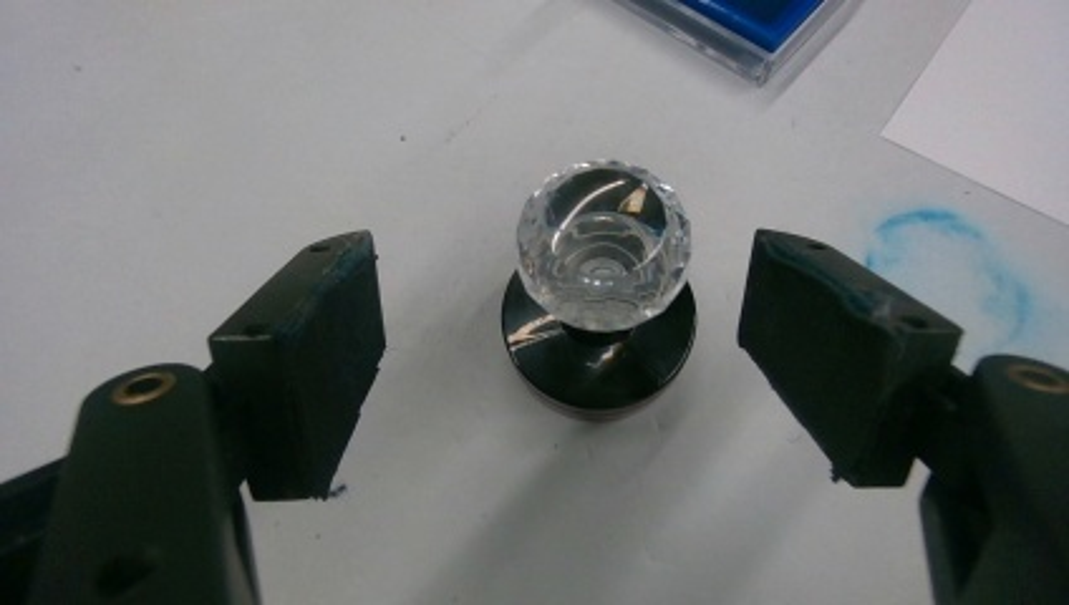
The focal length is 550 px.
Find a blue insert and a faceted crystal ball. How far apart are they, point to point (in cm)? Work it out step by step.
Blue insert: pixel (762, 31), depth ≈ 18.4 cm
Faceted crystal ball: pixel (603, 233), depth ≈ 10.3 cm
Gap in the image plane ≈ 10.2 cm
Depth gap = 18.4 − 10.3 = 8.1 cm
Distance = √(gap in the image plane² + depth gap²) = √(10.2² + 8.1²) = 13.0 cm
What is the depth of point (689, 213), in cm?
18.1
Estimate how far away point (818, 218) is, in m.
0.176
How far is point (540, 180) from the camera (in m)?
0.190
